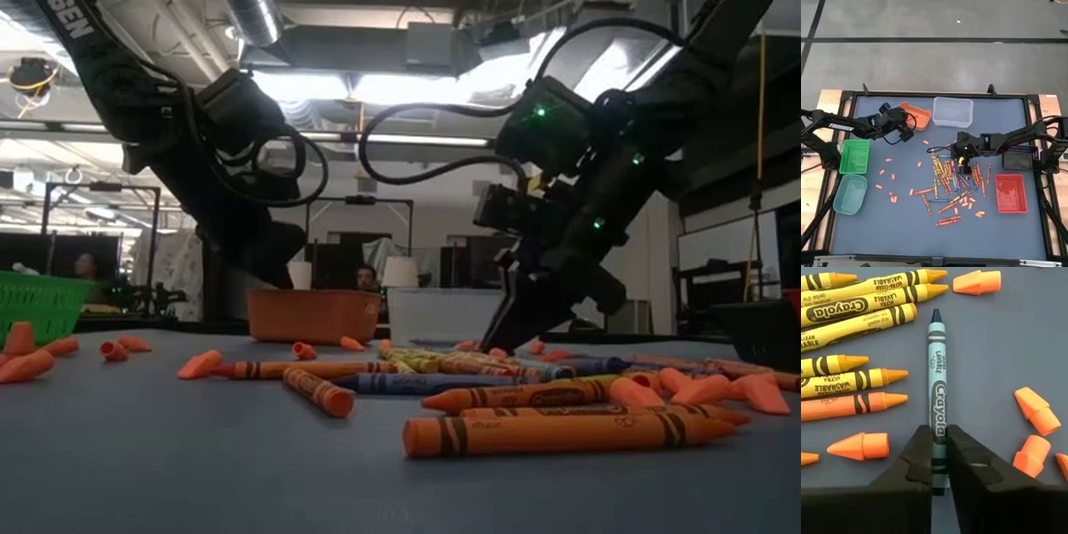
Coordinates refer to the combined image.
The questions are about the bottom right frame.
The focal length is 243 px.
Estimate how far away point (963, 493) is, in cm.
7.8
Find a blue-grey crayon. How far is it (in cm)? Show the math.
Pixel: (936, 393)
Endpoints: (935, 309), (940, 495)
Size in the image = sqrt((940 - 935)^2 + (495 - 309)^2) = 186 px
Real size: about 8.9 cm
Distance = focal length * real size / size in the image = 243 * 8.9 / 186 = 11.6 cm
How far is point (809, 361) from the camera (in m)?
0.106
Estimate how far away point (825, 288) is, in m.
0.117
